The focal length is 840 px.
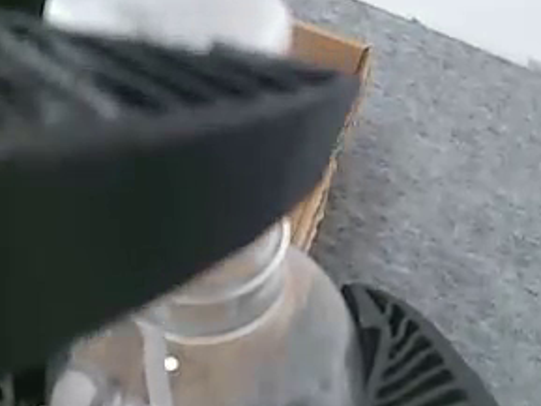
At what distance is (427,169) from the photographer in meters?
0.39

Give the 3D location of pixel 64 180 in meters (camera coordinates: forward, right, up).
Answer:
(0.048, -0.012, 0.001)

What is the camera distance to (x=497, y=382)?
1.000 ft

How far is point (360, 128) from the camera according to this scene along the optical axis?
1.313 ft

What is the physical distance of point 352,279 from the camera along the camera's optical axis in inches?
12.80

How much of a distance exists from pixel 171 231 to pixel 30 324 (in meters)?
0.01

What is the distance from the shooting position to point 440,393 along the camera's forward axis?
100mm

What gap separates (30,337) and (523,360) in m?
0.29

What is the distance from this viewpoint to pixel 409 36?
479 mm

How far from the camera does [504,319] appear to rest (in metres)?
0.33

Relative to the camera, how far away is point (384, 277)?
0.33 meters

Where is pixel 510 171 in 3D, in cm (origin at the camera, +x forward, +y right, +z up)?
(40.3, 11.1, 1.5)

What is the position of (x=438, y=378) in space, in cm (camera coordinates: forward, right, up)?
(10.2, 1.9, -2.0)

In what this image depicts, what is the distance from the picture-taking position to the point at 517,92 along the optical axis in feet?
1.50
